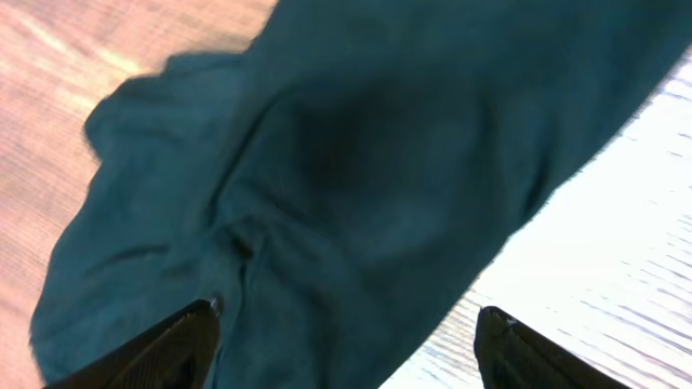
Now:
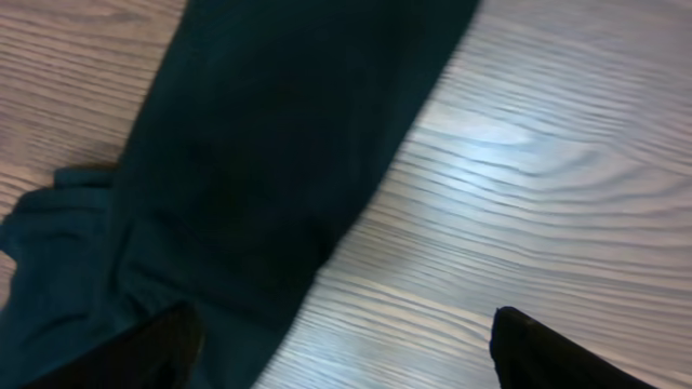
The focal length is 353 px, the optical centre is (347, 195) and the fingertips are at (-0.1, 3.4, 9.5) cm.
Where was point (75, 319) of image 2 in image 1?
[152, 252]
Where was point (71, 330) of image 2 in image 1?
[145, 265]
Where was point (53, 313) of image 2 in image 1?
[128, 241]
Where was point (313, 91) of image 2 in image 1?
out of view
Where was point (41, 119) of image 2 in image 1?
[166, 1]
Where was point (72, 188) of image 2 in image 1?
[187, 76]
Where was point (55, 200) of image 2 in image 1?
[161, 89]
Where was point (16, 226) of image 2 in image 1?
[113, 114]
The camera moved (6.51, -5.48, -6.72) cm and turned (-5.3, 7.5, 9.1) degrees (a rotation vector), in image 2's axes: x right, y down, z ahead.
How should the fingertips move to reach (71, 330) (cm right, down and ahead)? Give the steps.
In image 1: (145, 265)
Lens distortion: small
Corrected for the turn = (145, 265) rotated by (5.3, -7.5, -9.1) degrees = (96, 273)
Shift in y = 273 - 330 = -57 px
Pixels from centre = 273 - 195 = 78 px
Depth = (focal length × move down - pixels from centre × move ahead) / shift = (353 × (-5.48) - 78 × (-6.72)) / (-57) = (-1934.44 - (-524.16)) / (-57) = -1410.28 / (-57) = 24.7 cm
Right of the camera ≈ -19.6 cm
Down from the camera ≈ 9.6 cm
From the fingertips = (right, down, depth) - fingertips = (-19.6, 9.6, 24.7) - (-0.1, 3.4, 9.5) = (-19.5, 6.2, 15.2) cm
If I closed now, would that point be between the fingertips? no
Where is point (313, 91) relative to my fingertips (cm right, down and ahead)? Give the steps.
In image 1: out of view, so can't triangulate
Depth ≈ 21.3 cm
Right of the camera = (x - centre x) × depth / focal length = (313 - 347) × 21.3 / 353 = -2.1 cm
Down from the camera = (y - centre y) × depth / focal length = (91 - 195) × 21.3 / 353 = -6.3 cm
From the fingertips = (right, down, depth) - fingertips = (-2.1, -6.3, 21.3) - (-0.1, 3.4, 9.5) = (-2.0, -9.7, 11.8) cm
If I closed now, would that point be between the fingertips? no
